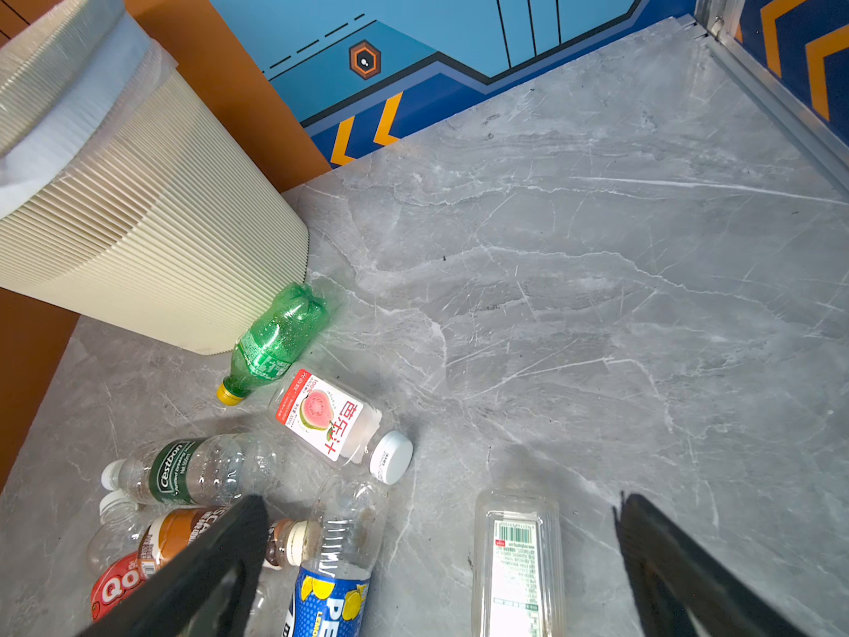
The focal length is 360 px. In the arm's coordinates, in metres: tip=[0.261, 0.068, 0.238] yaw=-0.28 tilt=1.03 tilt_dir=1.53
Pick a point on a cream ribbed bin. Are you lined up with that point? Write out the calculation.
Cream ribbed bin: at (161, 240)
Where the gripper would land, going straight down: (533, 520)
Error right in the picture ≈ -0.296 m
Error up in the picture ≈ 0.219 m
Picture right, in the arm's axes = (cos(yaw), sin(yaw)) = (cos(-0.28), sin(-0.28)) = (0.961, -0.276)
Picture up, in the arm's axes = (-sin(yaw), cos(yaw)) = (0.276, 0.961)
Move = error right × picture right + error up × picture up = -0.296 × (0.961, -0.276) + 0.219 × (0.276, 0.961) = (-0.224, 0.292) m
Target = tip + move = (0.261, 0.068) + (-0.224, 0.292) = (0.037, 0.360) m
Distance to move = √((-0.224)² + 0.292²) = 0.368 m
Lined up (within 0.02 m)? 0.368 ≥ 0.02, so no
